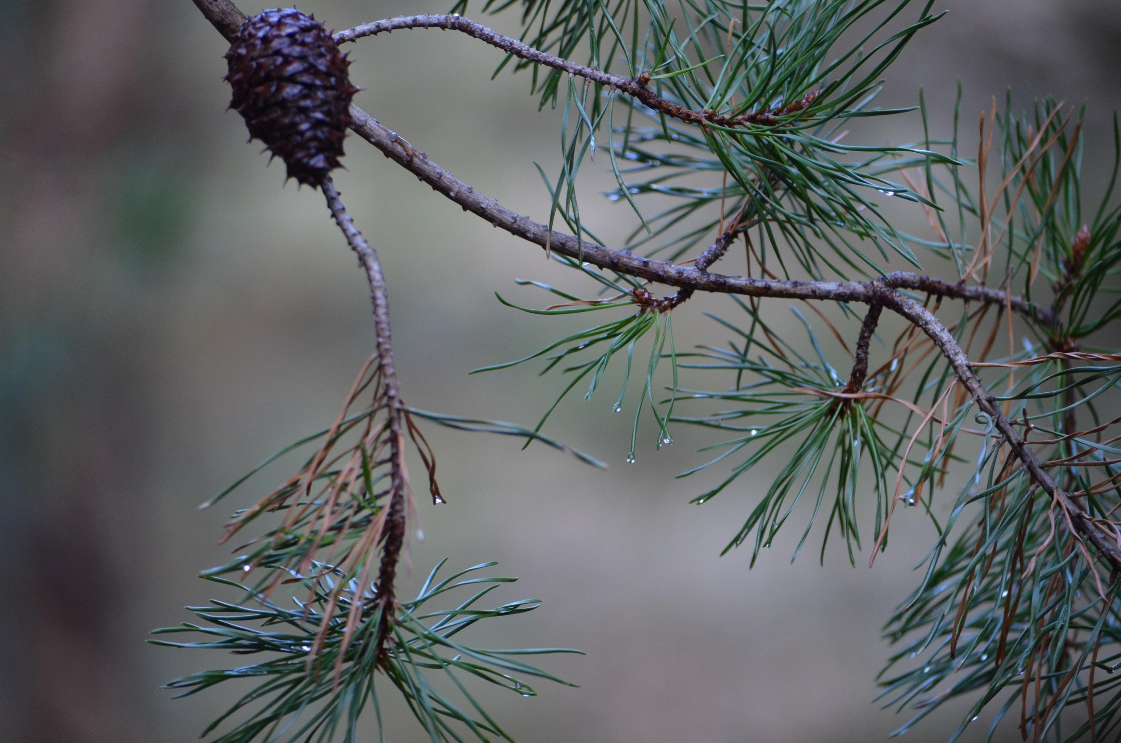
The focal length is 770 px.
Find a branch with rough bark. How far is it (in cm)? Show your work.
Position in the image: (583, 72)
Edge pixels: (334, 35), (805, 109)
Size in the image = √((805 - 334)² + (109 - 35)²) = 477 px
True size ≈ 15.2 cm
Depth = focal length × true size / size in the image = 770 × 15.2 / 477 = 24.5 cm
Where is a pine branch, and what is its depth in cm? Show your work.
Position in the image: (391, 408)
Edge pixels: (328, 176), (378, 654)
Size in the image = √((378 - 328)² + (654 - 176)²) = 481 px
True size ≈ 11.5 cm
Depth = focal length × true size / size in the image = 770 × 11.5 / 481 = 18.4 cm
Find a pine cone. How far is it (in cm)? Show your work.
Position in the image: (293, 91)
Edge pixels: (266, 10), (322, 178)
Size in the image = √((322 - 266)² + (178 - 10)²) = 177 px
True size ≈ 4.7 cm
Depth = focal length × true size / size in the image = 770 × 4.7 / 177 = 20.4 cm
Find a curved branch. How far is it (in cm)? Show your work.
Position in the image: (641, 263)
Edge pixels: (355, 128), (1028, 313)
Size in the image = √((1028 - 355)² + (313 - 128)²) = 698 px
True size ≈ 22.9 cm
Depth = focal length × true size / size in the image = 770 × 22.9 / 698 = 25.3 cm
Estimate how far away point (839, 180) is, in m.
0.26
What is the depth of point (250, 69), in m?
0.21
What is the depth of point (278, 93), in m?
0.20
